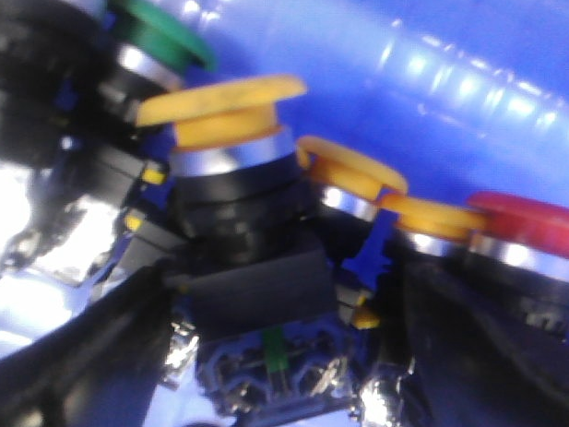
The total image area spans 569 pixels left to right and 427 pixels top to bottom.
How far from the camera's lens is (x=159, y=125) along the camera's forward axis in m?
0.127

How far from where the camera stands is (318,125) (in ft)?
0.530

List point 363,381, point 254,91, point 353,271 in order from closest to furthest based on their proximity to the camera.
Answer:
1. point 254,91
2. point 363,381
3. point 353,271

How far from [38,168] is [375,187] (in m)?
0.089

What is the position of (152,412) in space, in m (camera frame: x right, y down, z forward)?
(-0.046, 0.069, 0.163)

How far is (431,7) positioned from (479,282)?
102 millimetres

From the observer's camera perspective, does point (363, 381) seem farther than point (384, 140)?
No

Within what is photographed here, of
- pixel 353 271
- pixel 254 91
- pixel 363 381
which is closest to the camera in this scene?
pixel 254 91

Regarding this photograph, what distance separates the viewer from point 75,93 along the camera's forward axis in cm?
11.9

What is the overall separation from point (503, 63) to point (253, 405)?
14.8 cm

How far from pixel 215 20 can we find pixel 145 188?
6.2cm

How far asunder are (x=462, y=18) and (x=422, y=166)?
2.22 inches

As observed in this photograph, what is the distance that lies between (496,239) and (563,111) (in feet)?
0.284

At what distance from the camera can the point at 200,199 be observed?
0.100 m

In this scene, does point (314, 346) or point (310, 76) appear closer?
point (314, 346)

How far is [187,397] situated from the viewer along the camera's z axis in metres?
0.164

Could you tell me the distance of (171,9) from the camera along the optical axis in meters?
0.150

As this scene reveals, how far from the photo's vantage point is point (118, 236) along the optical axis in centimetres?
12.9

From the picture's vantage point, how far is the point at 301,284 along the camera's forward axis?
104 millimetres

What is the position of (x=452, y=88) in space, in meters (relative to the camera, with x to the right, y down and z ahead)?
(0.062, -0.047, 0.167)

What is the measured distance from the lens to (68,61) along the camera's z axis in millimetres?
100

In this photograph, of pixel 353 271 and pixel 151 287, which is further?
pixel 353 271

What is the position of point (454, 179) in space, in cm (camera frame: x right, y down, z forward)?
(6.4, -1.3, 17.1)
